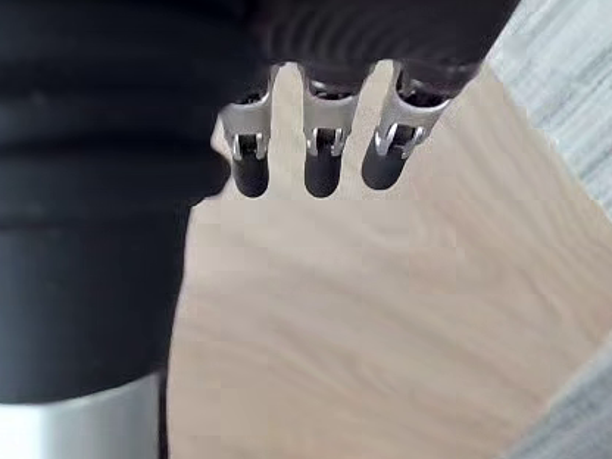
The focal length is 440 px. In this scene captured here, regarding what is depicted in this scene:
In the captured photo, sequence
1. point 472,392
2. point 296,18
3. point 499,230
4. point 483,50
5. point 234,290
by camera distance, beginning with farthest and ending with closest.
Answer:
1. point 472,392
2. point 499,230
3. point 234,290
4. point 483,50
5. point 296,18

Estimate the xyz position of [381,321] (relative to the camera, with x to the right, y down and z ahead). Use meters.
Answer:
(0.073, 0.089, 0.431)

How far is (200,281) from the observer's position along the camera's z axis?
34.1 cm

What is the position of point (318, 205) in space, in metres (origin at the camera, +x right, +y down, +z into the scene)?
(0.010, -0.019, 0.359)

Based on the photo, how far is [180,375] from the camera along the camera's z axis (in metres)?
0.362

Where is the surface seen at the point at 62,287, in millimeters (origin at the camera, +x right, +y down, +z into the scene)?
(-26, 6, 45)

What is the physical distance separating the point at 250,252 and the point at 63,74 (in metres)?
0.310

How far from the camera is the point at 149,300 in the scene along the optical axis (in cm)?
5.3

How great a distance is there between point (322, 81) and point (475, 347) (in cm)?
45.6

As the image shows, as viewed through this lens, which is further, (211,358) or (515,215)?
(515,215)

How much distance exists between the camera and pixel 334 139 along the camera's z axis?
164mm

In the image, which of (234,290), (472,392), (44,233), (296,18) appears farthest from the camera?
(472,392)

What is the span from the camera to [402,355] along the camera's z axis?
1.508ft

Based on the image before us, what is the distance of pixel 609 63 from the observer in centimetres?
80.8

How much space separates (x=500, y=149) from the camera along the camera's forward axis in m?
0.412

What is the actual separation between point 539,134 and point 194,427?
1.335ft

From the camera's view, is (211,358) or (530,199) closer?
(211,358)

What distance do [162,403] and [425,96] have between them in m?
0.107

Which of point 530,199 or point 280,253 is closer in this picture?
point 280,253

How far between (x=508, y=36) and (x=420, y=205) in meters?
0.763

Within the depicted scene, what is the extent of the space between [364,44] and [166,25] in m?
0.035

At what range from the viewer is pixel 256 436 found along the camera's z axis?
0.421 meters

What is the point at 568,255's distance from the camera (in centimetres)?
50.2
